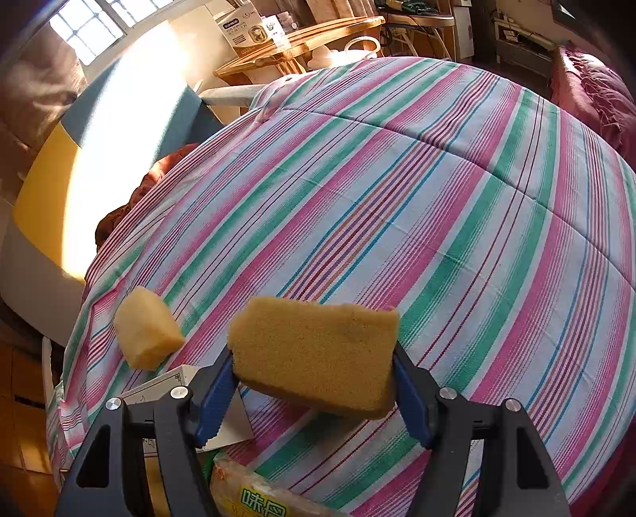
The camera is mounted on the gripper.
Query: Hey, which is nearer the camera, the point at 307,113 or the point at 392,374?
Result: point at 392,374
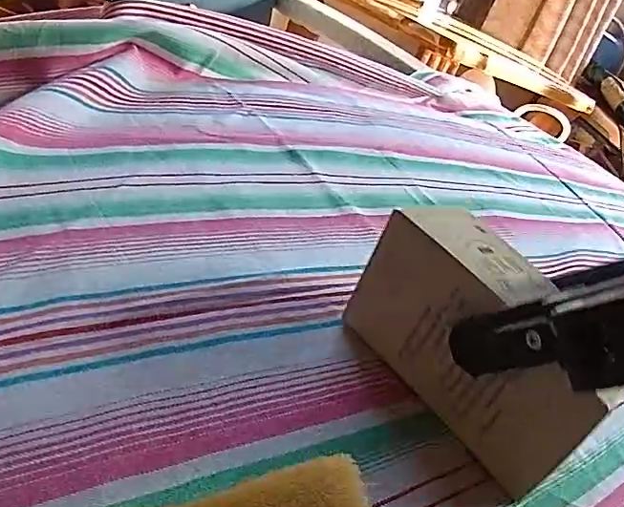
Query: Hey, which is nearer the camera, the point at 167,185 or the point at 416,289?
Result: point at 416,289
